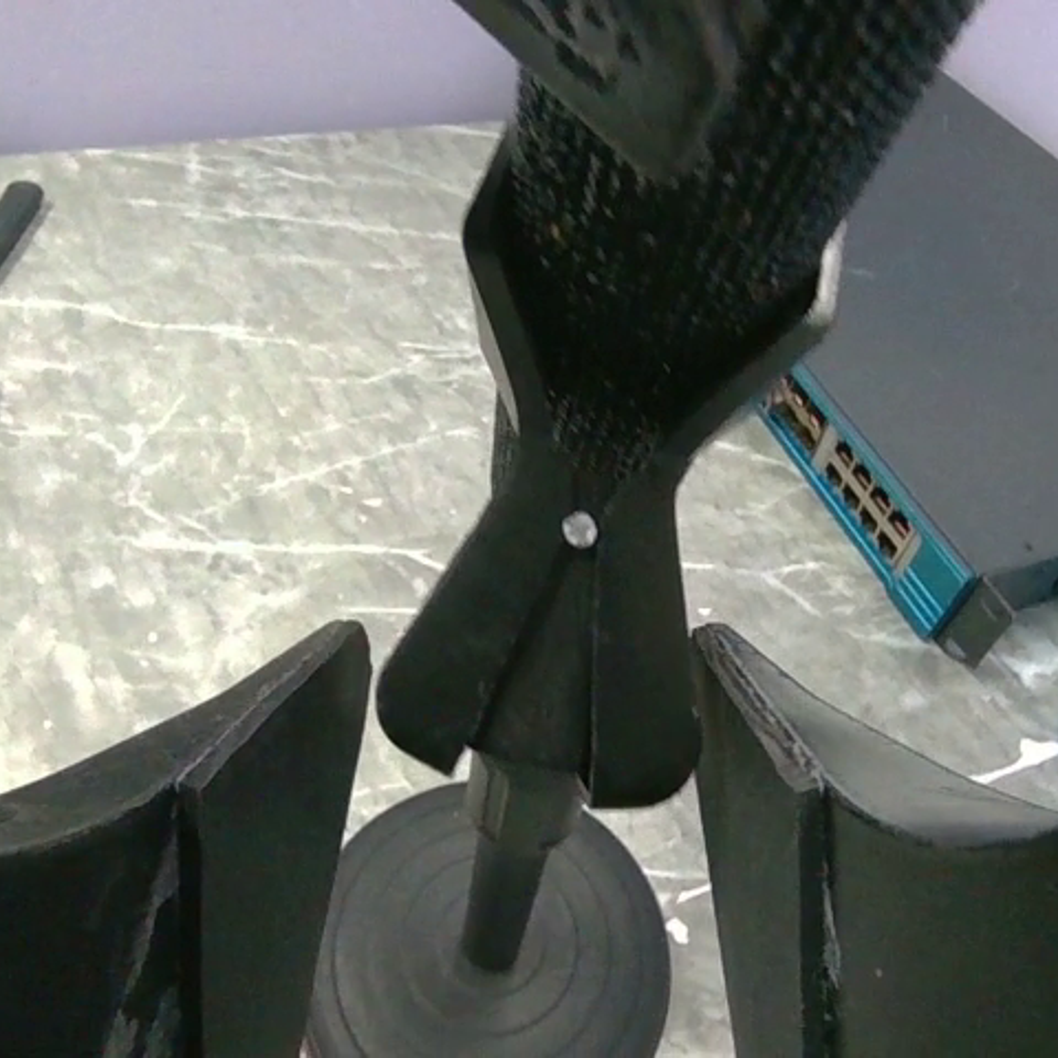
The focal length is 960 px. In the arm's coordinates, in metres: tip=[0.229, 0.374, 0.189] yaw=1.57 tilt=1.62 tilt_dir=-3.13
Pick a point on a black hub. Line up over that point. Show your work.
Black hub: pixel (406, 1003)
Spot straight below the gripper: (471, 987)
Gap right in the image ≈ -0.018 m
Gap up in the image ≈ -0.003 m
Image right, in the arm's axes = (cos(yaw), sin(yaw)) = (cos(1.57), sin(1.57)) = (0.001, 1.000)
Image up, in the arm's axes = (-sin(yaw), cos(yaw)) = (-1.000, 0.001)
Move = gap right * image right + gap up * image up = -0.018 * (0.001, 1.000) + (-0.003) * (-1.000, 0.001) = (0.003, -0.018) m
New position = tip + move = (0.229, 0.374) + (0.003, -0.018) = (0.232, 0.356) m
Length of the move = sqrt(0.003^2 + (-0.018)^2) = 0.018 m
Lined up to begin with (within 0.02 m)? 0.018 < 0.02, so yes
